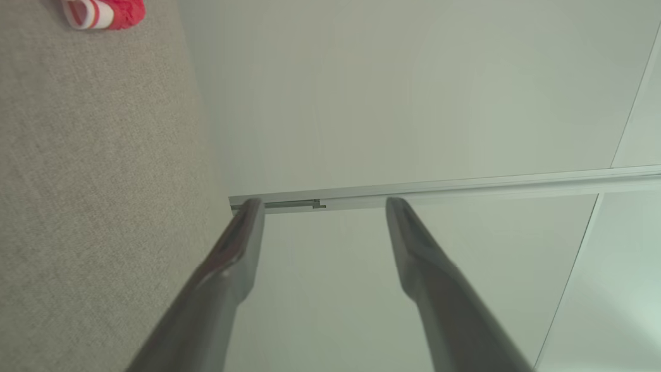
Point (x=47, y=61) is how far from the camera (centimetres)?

15.5

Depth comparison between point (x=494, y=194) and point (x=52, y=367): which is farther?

point (x=494, y=194)

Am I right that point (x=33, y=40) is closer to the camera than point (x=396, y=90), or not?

yes

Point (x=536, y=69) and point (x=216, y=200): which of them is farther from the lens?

point (x=536, y=69)

